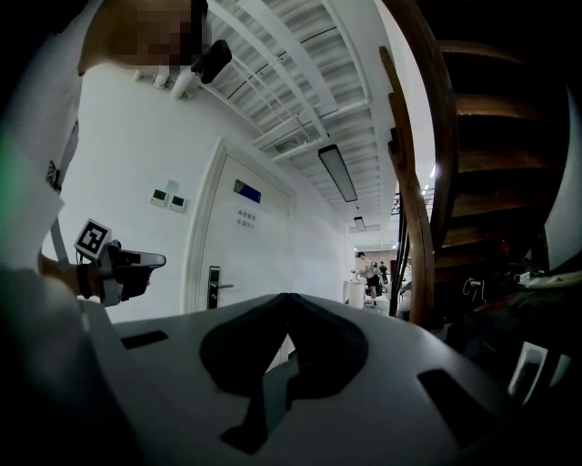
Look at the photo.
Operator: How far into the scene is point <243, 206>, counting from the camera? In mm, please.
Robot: About 1093 millimetres.
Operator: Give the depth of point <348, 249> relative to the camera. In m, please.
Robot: About 4.245 metres.
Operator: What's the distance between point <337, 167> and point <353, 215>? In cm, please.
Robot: About 256.0 centimetres.
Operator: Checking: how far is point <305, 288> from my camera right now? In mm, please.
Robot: About 1756 millimetres.
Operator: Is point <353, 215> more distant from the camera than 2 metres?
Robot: Yes.
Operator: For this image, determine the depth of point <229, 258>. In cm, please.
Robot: About 93.8 centimetres.
